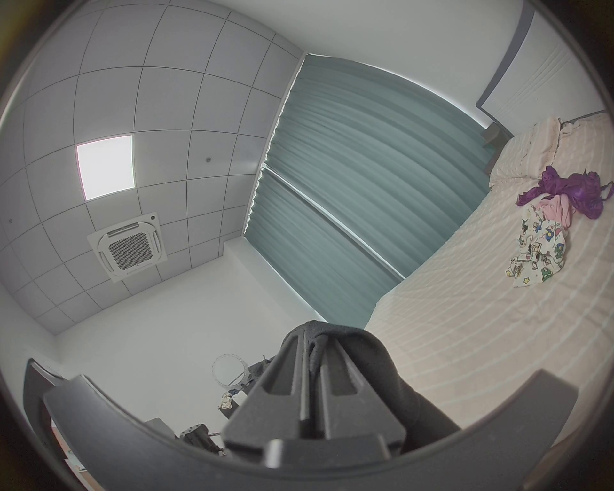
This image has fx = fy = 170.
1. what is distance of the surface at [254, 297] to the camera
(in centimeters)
Around 290.9 cm.
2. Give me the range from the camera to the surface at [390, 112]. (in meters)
About 1.288 m.
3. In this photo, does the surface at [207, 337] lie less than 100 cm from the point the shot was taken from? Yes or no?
no
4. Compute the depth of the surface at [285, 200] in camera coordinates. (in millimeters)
Its depth is about 2461 mm.
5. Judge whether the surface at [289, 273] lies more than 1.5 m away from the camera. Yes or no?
yes
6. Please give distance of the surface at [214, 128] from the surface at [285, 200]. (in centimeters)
My estimate is 137.6 cm.
